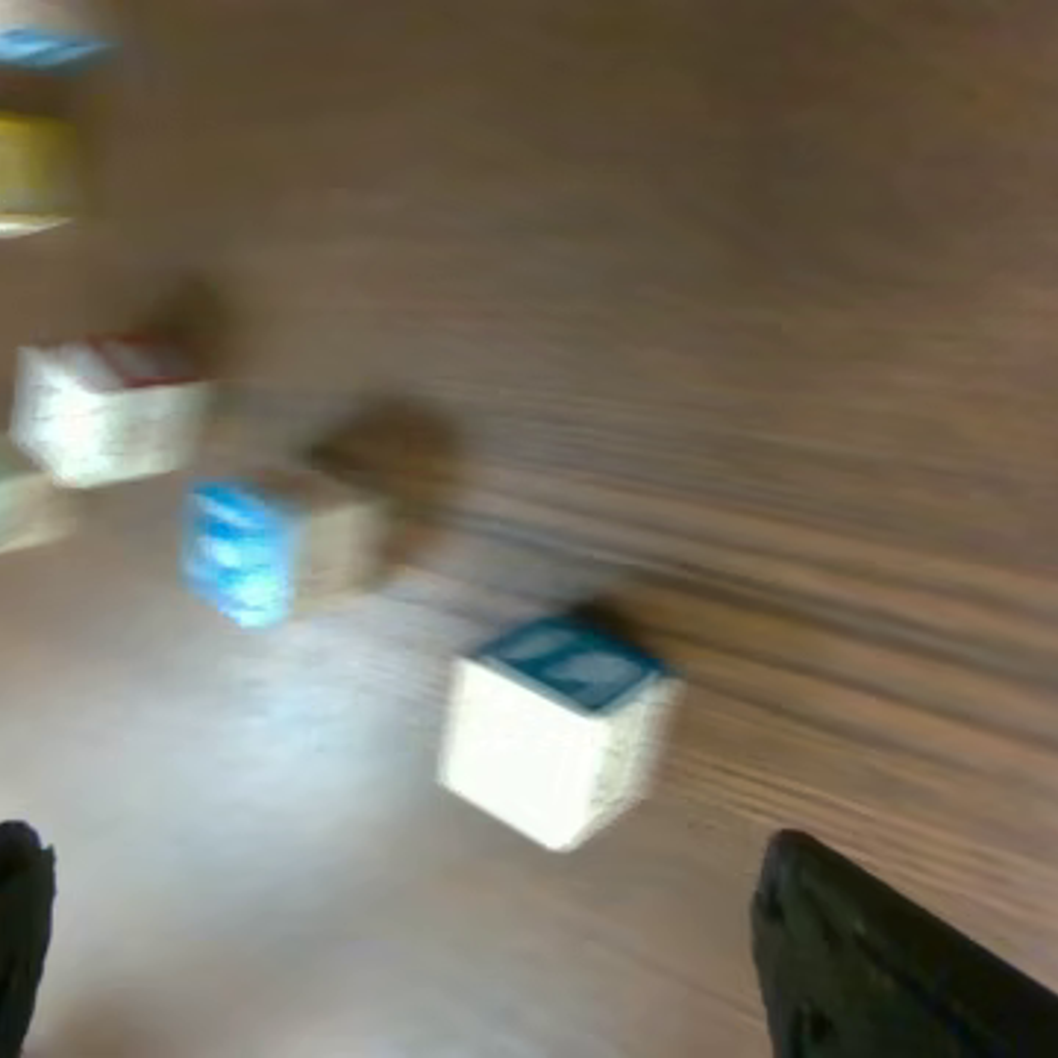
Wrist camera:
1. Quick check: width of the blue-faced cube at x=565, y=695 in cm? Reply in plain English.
In reality, the blue-faced cube at x=565, y=695 is 4.5 cm wide.
